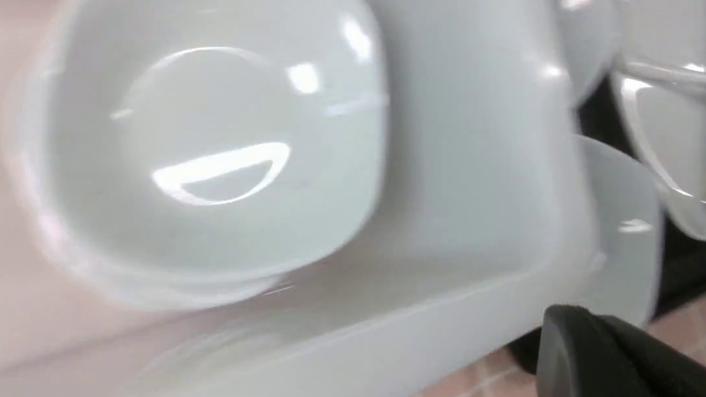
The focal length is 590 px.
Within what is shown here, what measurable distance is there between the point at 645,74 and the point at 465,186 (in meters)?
0.324

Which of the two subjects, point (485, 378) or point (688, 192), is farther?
point (688, 192)

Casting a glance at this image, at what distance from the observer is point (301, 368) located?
16.9 cm

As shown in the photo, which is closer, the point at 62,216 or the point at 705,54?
the point at 62,216

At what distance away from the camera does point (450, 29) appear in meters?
0.231

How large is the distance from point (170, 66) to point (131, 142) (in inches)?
1.29

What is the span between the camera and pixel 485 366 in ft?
1.181

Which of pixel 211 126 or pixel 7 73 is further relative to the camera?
pixel 7 73

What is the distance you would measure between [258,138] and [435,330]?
0.104 metres

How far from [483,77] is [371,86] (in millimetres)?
43

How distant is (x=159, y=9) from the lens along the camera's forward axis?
216mm

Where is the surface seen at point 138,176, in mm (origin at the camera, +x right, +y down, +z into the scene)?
(-78, -8, 218)

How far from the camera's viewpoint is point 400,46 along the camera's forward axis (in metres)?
0.252

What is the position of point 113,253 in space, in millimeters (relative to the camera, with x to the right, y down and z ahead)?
(-78, 18, 194)

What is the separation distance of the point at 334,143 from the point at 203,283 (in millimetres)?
76

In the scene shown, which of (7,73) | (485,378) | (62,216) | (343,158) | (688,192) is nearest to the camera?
(62,216)

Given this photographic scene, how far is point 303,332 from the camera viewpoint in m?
0.189

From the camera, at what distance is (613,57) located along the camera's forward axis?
0.465 meters

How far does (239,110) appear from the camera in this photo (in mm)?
235

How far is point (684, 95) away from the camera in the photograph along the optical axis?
1.626 feet

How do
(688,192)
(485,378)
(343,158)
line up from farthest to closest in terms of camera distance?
(688,192)
(485,378)
(343,158)

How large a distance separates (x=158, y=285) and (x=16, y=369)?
9.7 cm

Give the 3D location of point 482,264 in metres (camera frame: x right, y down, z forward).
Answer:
(0.049, 0.025, 0.224)
